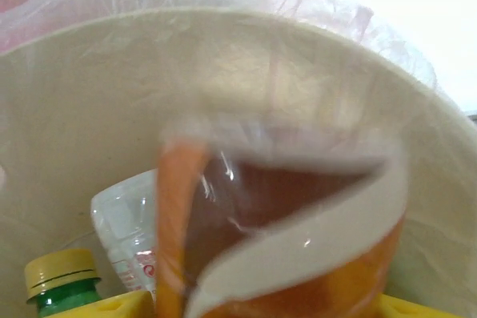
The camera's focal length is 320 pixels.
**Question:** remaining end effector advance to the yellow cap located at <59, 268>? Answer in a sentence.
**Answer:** The axial distance from the jaws to the yellow cap located at <59, 268> is 4.2cm.

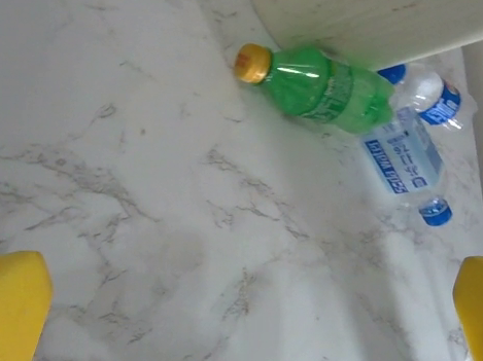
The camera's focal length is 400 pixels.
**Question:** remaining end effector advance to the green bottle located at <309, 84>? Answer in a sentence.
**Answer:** The axial distance from the jaws to the green bottle located at <309, 84> is 24.3cm.

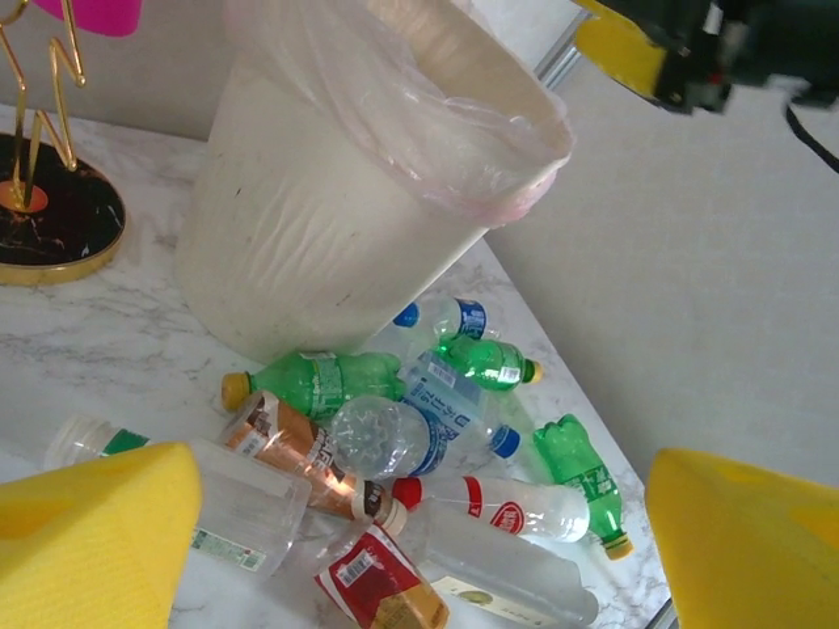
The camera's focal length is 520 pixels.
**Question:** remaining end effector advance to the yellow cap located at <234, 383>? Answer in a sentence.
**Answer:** The axial distance from the jaws to the yellow cap located at <234, 383> is 26.1cm.

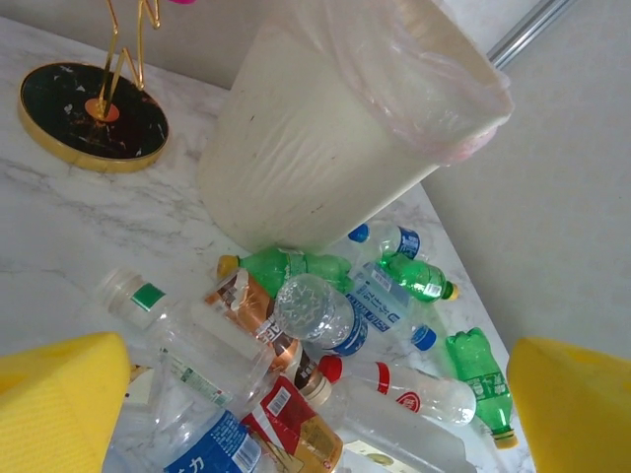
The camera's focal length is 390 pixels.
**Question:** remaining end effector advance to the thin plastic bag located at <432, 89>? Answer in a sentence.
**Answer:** The axial distance from the jaws to the thin plastic bag located at <432, 89> is 23.2cm.

